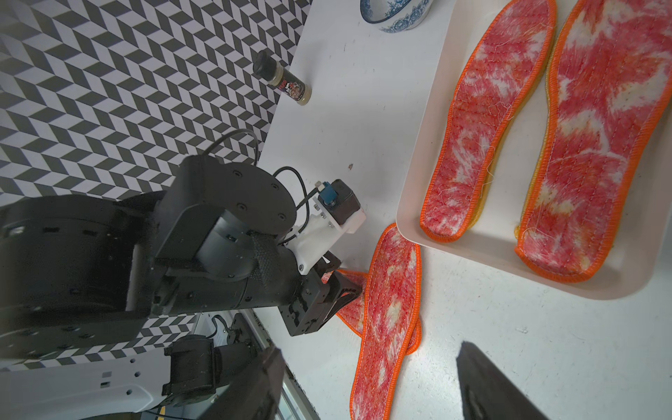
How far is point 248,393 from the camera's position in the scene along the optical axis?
0.067m

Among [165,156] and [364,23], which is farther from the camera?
[165,156]

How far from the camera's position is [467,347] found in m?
0.092

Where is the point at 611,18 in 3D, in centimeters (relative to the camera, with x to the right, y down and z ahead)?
(20.9, -15.2, 18.8)

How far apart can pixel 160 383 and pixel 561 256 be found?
250 mm

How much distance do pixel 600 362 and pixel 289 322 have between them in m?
0.261

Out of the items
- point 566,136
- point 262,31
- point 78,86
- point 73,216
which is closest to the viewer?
point 73,216

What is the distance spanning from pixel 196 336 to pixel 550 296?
1.499ft

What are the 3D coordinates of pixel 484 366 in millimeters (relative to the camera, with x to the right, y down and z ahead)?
(45, 47, 79)

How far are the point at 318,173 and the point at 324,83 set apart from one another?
0.173m

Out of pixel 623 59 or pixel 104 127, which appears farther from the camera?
pixel 104 127

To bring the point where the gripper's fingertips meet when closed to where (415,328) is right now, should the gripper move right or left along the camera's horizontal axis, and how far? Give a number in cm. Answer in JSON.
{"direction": "right", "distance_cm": 6.9}

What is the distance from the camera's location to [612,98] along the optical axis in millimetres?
180

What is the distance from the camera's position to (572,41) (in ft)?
0.653

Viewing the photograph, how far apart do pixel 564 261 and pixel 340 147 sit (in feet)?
1.024

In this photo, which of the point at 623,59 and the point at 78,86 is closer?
the point at 623,59

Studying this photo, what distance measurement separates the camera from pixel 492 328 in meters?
0.219

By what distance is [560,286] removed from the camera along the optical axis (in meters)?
0.179

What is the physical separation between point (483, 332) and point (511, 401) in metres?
0.182

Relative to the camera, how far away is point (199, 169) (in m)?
0.137

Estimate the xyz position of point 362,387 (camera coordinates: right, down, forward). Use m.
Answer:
(0.013, 0.192, 0.287)

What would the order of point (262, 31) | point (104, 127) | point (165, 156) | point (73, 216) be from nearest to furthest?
point (73, 216), point (104, 127), point (165, 156), point (262, 31)

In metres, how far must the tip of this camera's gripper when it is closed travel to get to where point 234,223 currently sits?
0.098

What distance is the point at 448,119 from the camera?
26.0 cm

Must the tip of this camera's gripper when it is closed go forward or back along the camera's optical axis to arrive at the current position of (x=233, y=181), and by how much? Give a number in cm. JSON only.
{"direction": "forward", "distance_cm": 5.6}

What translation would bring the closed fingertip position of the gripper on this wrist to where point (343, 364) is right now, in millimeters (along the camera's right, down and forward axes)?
(-12, 135, 225)

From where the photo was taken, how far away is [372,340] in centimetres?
28.6
